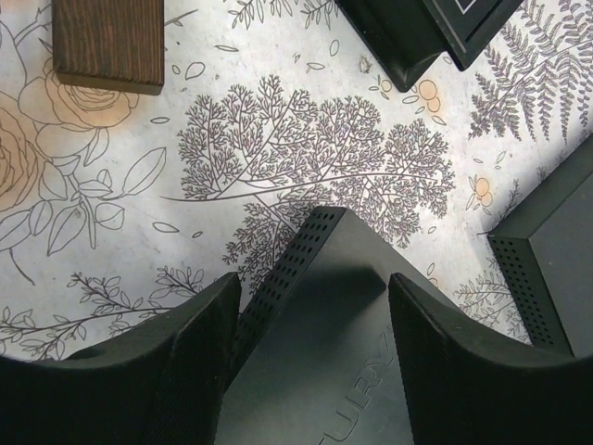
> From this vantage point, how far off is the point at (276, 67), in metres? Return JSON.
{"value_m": 0.157}
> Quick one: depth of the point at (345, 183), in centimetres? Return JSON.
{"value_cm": 17.1}
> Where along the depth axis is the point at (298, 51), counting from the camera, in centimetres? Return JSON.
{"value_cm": 16.0}
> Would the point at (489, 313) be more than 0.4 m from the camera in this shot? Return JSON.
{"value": false}
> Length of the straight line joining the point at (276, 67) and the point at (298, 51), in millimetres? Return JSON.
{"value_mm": 12}
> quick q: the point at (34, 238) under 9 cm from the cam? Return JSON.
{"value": false}
